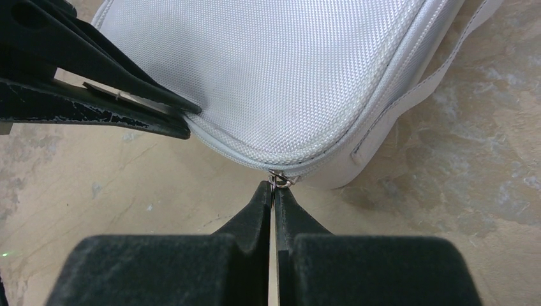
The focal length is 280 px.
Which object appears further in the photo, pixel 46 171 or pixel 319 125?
pixel 46 171

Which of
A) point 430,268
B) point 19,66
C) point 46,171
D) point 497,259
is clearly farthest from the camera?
point 46,171

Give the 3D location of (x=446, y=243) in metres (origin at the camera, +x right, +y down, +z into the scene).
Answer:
(0.022, 0.011, 0.034)

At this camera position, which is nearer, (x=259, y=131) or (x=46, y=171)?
(x=259, y=131)

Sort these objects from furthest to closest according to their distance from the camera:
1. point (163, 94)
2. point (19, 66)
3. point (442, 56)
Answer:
1. point (442, 56)
2. point (163, 94)
3. point (19, 66)

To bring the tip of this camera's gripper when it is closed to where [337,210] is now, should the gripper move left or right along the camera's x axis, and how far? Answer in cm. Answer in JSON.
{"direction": "right", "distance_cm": 4.6}

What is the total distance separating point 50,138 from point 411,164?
422 mm

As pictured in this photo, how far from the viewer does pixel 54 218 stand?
12.65 inches

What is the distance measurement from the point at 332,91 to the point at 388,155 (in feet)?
0.312

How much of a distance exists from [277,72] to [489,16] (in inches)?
6.37

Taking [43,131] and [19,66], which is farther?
[43,131]

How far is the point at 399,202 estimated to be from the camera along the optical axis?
0.185 meters

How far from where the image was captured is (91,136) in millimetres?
324

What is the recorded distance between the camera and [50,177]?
0.340m

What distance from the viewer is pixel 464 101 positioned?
0.597ft

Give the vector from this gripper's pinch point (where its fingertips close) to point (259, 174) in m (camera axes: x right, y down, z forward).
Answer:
(-0.012, -0.001, 0.080)

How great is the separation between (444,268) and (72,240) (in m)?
0.372

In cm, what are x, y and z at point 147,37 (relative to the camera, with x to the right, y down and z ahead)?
(-8.6, -8.0, 18.3)

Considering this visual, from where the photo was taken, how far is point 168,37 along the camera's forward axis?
17.5 cm

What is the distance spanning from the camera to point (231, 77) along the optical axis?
14.9 cm

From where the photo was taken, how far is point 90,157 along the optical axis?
318 millimetres

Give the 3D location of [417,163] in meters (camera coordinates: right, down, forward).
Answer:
(0.095, 0.004, 0.185)

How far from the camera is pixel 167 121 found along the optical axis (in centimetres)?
14.5

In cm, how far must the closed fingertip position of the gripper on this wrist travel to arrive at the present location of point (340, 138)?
5.0

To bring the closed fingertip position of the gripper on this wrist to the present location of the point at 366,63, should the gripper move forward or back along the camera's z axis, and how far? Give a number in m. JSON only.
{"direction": "back", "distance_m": 0.033}

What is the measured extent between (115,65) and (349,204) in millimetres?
163

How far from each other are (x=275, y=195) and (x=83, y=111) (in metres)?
0.088
